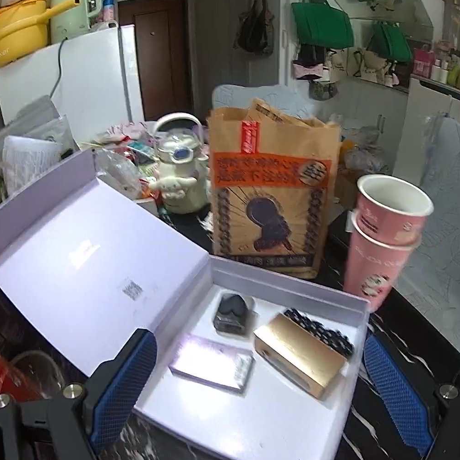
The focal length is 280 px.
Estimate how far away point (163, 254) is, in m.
0.346
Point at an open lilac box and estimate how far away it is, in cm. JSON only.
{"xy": [282, 444], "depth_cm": 24.2}
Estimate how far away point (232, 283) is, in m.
0.392
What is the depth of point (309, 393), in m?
0.286
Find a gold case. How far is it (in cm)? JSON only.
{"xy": [297, 354], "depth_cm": 28.5}
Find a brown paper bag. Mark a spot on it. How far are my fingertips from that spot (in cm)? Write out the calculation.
Where the fingertips would meet: pixel (257, 327), depth ≈ 13.1 cm
Brown paper bag: pixel (274, 192), depth ≈ 33.1 cm
Ahead = object depth - fingertip depth = 33.1 - 13.1 = 20.0 cm
Right of the fingertips ≈ 1.9 cm
Down from the fingertips ≈ -10.9 cm
Straight-line distance = √(ahead² + right² + down²) = √(20.0² + 1.9² + (-10.9)²) = 22.9 cm
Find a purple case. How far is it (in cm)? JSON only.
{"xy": [214, 363], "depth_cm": 29.9}
